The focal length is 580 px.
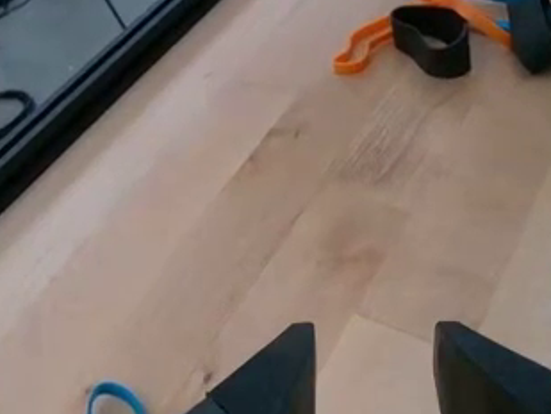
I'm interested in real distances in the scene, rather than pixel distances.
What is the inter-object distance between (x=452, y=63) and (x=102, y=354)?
221 mm

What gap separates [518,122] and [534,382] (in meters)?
0.22

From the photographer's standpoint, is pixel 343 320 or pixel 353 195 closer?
pixel 343 320

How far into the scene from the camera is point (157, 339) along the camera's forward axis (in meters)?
0.24

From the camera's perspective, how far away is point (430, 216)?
9.81 inches

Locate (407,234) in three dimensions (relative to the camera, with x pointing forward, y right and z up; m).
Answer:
(0.246, 0.057, -0.012)

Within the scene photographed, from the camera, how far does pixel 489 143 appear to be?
0.27 metres

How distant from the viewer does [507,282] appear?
218mm

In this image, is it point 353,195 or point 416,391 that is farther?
point 353,195

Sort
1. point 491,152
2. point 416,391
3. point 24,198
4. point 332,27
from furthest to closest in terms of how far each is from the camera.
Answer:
point 332,27
point 24,198
point 491,152
point 416,391

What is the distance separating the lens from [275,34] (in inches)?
14.86

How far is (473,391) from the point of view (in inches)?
3.20

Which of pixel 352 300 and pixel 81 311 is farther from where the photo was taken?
pixel 81 311

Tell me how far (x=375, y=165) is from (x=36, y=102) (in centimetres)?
192.3

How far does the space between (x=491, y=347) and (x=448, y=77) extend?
0.796 feet

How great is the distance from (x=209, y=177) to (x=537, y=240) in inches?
6.37

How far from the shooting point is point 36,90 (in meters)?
2.05

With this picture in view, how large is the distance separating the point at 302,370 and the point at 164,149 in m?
0.26

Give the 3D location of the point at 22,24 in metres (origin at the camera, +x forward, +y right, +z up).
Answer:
(2.419, -0.989, 0.712)

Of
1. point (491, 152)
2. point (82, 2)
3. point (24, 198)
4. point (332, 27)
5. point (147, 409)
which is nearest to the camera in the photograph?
point (147, 409)

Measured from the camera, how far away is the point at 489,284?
219mm

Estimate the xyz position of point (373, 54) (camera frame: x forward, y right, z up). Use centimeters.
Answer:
(33.6, 5.7, 8.7)

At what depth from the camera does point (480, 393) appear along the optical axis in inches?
3.11
